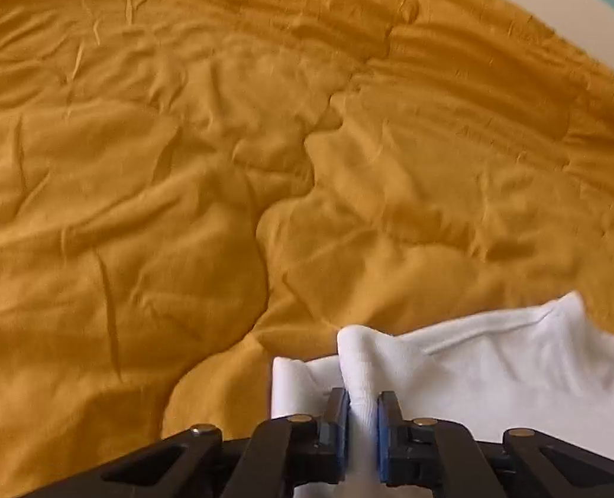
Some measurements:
* **pixel (581, 479) z-depth:** 65 mm
* **small white shirt (x, y):** (564, 393)
* **closer to camera (pixel (157, 394) vs pixel (558, 199)):** Pixel (157, 394)
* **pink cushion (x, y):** Can't see any pink cushion
